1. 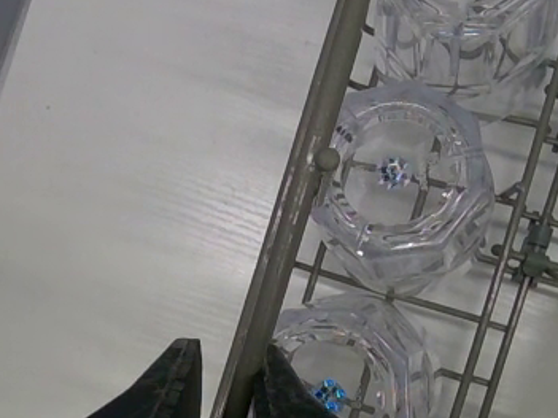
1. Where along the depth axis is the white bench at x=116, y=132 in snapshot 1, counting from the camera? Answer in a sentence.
It's roughly 14.9 inches from the lens.
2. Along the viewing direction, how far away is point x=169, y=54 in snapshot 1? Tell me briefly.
Depth: 15.1 inches.
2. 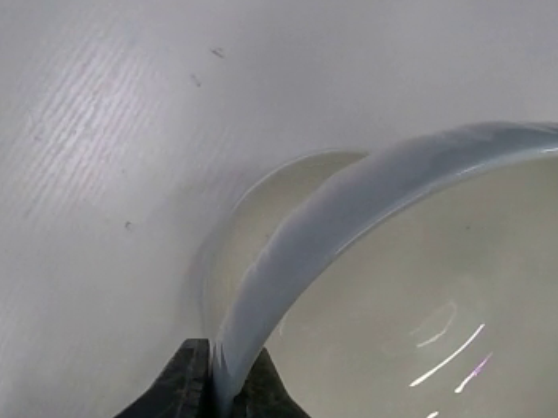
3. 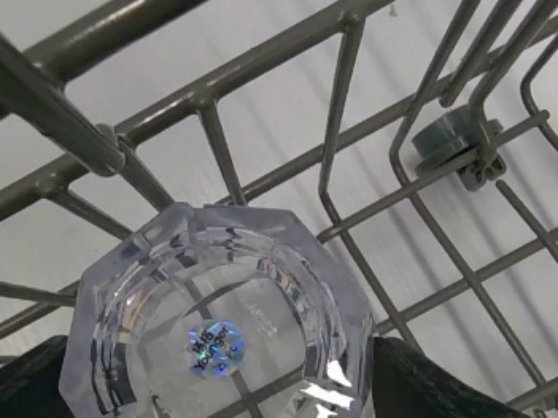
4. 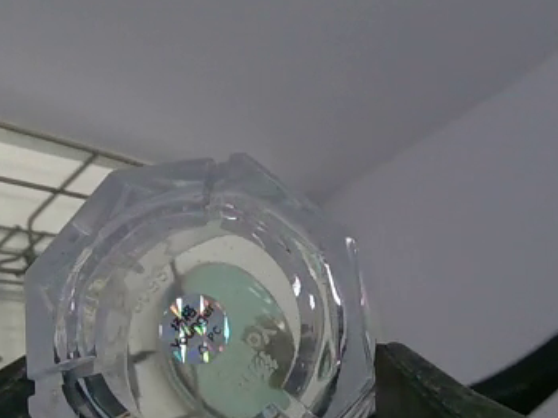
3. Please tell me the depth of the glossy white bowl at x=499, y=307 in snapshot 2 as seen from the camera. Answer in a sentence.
I'd say 6.9 inches.
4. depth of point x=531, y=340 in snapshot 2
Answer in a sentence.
I'd estimate 6.8 inches.
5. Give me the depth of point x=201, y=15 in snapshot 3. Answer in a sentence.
The depth is 11.5 inches.
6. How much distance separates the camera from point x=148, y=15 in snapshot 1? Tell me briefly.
About 15.3 inches.
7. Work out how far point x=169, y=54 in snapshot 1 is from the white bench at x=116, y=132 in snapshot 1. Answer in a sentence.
It comes to 2.2 inches.
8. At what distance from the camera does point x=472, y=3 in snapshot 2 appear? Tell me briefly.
Roughly 13.5 inches from the viewpoint.
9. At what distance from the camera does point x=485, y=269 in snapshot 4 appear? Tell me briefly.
Close to 33.5 inches.
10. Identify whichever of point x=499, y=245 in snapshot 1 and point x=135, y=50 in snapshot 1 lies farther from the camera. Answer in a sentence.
The more distant is point x=135, y=50 in snapshot 1.
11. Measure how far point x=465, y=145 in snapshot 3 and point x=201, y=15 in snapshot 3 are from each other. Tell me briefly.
Estimated: 5.3 inches.
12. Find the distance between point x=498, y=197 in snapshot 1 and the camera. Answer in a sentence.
That's 13.2 inches.
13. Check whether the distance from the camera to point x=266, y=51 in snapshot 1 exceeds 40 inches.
No.
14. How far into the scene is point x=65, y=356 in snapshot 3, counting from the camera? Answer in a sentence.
The camera is 4.8 inches from point x=65, y=356 in snapshot 3.
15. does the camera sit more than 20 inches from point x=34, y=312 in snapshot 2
No.
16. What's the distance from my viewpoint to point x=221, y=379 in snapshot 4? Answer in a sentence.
Its depth is about 4.7 inches.
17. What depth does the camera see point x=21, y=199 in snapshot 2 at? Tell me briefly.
10.7 inches or so.
